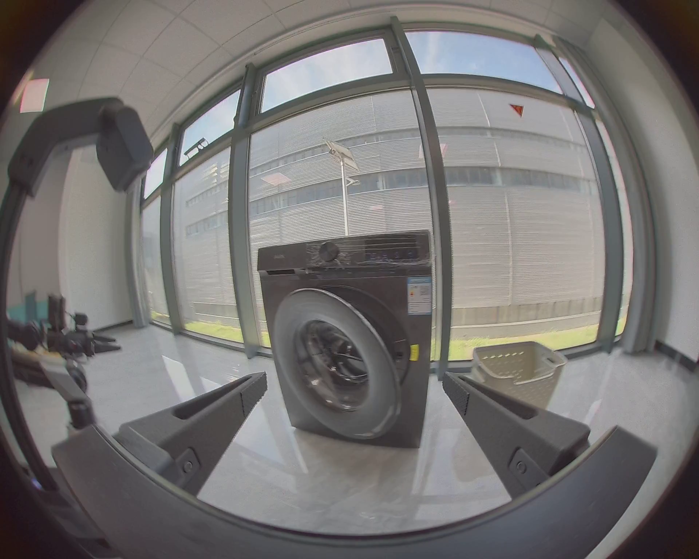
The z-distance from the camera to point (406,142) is 1.04 m.
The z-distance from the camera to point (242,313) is 1.38 m.
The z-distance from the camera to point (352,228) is 1.20 m.
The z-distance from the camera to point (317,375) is 0.64 m.
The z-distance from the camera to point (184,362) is 1.25 m.
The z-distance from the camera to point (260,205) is 1.38 m.
